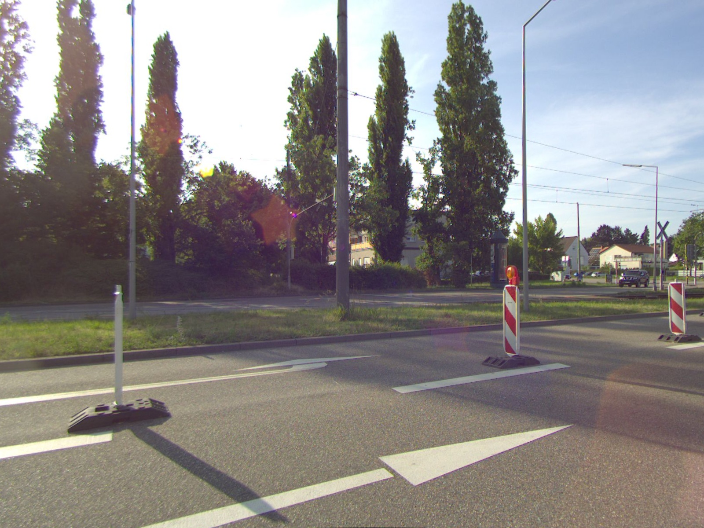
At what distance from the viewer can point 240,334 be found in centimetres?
803

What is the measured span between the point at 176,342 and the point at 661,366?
24.8ft

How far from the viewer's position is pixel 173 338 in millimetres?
7566

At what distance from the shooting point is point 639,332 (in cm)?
914

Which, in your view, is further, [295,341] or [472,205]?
[472,205]

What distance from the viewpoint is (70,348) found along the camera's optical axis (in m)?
6.85

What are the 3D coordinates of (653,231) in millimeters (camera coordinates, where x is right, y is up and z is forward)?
(21080, 2179, 29200)

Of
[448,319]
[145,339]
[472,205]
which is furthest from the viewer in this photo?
[472,205]

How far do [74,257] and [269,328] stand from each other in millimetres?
21275

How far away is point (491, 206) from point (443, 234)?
5900mm

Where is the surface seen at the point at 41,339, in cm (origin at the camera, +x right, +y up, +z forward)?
(-514, -120, 749)

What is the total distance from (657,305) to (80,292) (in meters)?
25.7

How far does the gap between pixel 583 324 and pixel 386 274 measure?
23.4 metres

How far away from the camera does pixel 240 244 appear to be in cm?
2765

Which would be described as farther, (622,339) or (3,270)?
(3,270)

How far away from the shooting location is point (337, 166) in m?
11.1

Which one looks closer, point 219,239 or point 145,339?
point 145,339

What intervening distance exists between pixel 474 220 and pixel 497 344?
39.8 meters

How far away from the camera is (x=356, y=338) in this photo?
8377 millimetres

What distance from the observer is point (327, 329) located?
8.67 metres

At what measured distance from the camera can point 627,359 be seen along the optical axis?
6591 mm

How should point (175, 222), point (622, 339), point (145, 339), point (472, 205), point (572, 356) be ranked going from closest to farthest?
1. point (572, 356)
2. point (145, 339)
3. point (622, 339)
4. point (175, 222)
5. point (472, 205)

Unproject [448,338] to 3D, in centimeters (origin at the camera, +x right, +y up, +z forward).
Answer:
(189, -140, 837)
